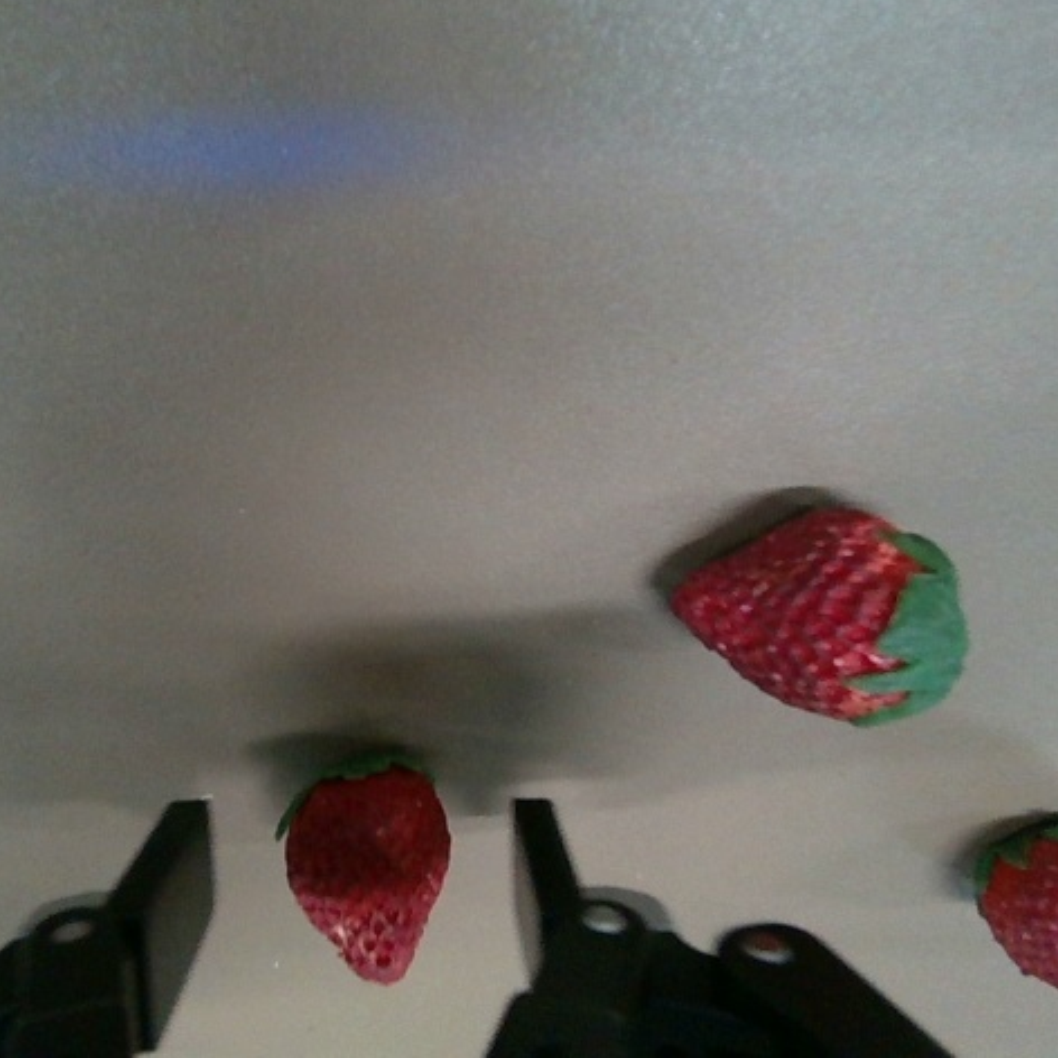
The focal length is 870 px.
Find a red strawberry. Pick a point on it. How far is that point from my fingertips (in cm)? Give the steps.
Where the fingertips would meet: at (360, 839), depth ≈ 16.4 cm
Red strawberry: at (832, 610), depth ≈ 12.0 cm
Forward = object depth − fingertip depth = 12.0 − 16.4 = -4.4 cm
Right of the fingertips ≈ 6.8 cm
Down from the fingertips ≈ -4.8 cm
Distance = √(forward² + right² + down²) = √((-4.4)² + 6.8² + (-4.8)²) = 9.4 cm
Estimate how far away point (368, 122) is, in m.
0.105
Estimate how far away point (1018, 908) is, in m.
0.170
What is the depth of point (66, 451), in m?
0.129
